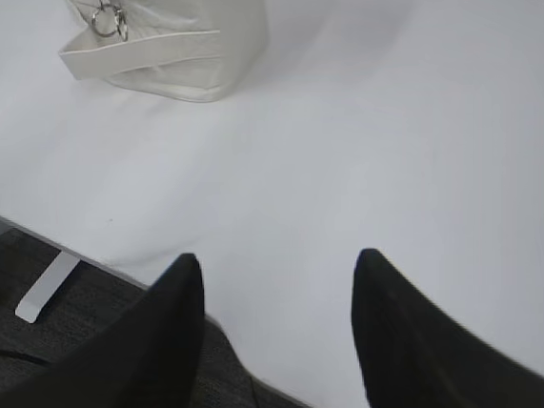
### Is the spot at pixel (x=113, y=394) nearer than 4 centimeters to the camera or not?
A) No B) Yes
A

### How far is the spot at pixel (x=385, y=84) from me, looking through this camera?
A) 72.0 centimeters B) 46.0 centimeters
B

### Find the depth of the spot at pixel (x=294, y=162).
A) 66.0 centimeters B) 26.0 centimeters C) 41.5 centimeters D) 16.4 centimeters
C

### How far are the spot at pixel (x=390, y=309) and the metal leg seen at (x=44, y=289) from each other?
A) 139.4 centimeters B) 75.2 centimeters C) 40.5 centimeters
A

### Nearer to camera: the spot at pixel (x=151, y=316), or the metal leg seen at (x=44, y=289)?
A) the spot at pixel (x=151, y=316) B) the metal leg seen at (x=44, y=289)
A

